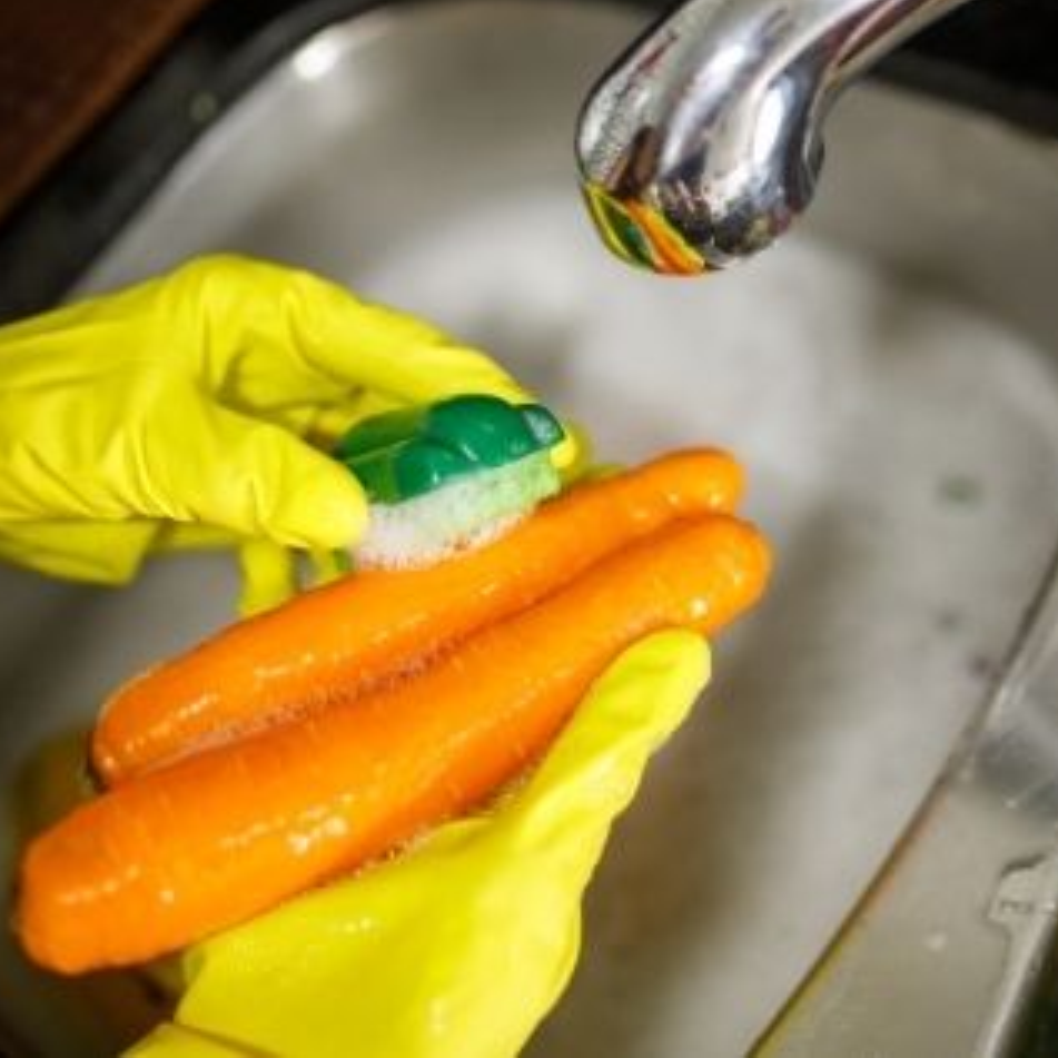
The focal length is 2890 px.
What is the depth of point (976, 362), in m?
0.879
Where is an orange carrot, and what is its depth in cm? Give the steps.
Location: (358, 765)
Edge pixels: (25, 946), (765, 552)
Size in the image = sqrt((765 - 25)**2 + (946 - 552)**2) = 838 px
True size ~ 19.7 cm
Depth = focal length * true size / size in the image = 2890 * 19.7 / 838 = 67.9 cm
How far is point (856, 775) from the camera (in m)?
0.812
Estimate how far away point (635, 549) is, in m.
0.713
